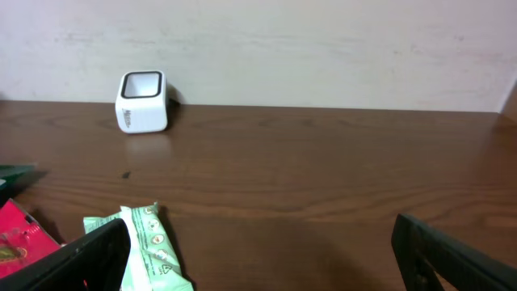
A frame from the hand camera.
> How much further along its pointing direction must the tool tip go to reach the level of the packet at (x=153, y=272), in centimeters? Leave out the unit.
9.1
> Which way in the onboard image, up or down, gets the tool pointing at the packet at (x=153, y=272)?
down
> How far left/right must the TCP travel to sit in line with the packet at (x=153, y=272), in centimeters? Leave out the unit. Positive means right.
-9.2
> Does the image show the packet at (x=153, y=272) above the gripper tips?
no
